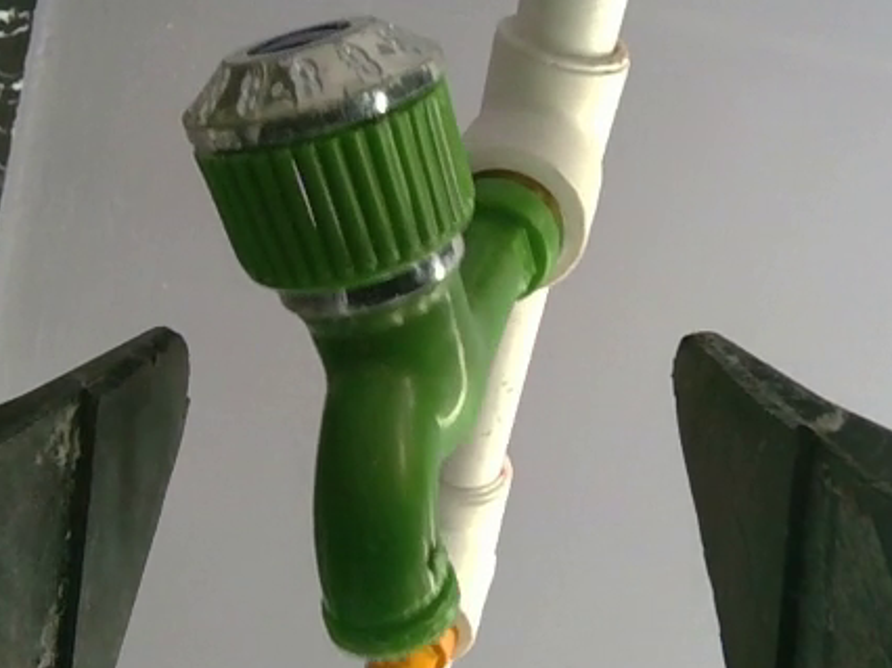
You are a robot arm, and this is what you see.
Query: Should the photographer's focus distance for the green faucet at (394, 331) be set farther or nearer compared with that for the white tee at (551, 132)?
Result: Nearer
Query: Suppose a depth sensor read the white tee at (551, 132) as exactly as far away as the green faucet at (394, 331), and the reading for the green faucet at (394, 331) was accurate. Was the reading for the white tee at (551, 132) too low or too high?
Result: Too low
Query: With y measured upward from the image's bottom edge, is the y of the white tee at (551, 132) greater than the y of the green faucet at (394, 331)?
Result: Yes
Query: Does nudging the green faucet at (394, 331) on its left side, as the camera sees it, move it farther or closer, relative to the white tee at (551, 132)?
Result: Closer
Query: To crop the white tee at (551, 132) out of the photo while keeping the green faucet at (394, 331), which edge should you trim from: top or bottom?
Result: Top
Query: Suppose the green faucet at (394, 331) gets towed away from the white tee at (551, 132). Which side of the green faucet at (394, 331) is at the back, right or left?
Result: Right
